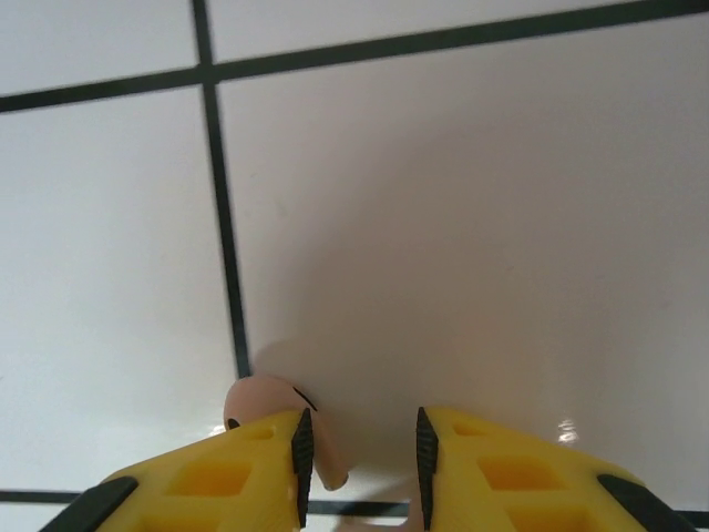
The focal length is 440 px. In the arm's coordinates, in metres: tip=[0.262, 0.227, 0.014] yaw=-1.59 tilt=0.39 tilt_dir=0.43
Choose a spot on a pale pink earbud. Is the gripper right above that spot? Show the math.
Pale pink earbud: pixel (264, 401)
Going straight down, the gripper lands at: (367, 421)
Offset right in the image ≈ -0.022 m
Offset up in the image ≈ 0.005 m
Image right, in the arm's axes = (cos(yaw), sin(yaw)) = (cos(-1.59), sin(-1.59)) = (-0.019, -1.000)
Image up, in the arm's axes = (-sin(yaw), cos(yaw)) = (1.000, -0.019)
Move = offset right · image right + offset up · image up = -0.022 · (-0.019, -1.000) + 0.005 · (1.000, -0.019) = (0.005, 0.022) m
Goal = tip + move = (0.262, 0.227) + (0.005, 0.022) = (0.267, 0.249) m
Length of the move = √(0.005² + 0.022²) = 0.023 m
Lined up (within 0.02 m)? 0.023 ≥ 0.02, so no
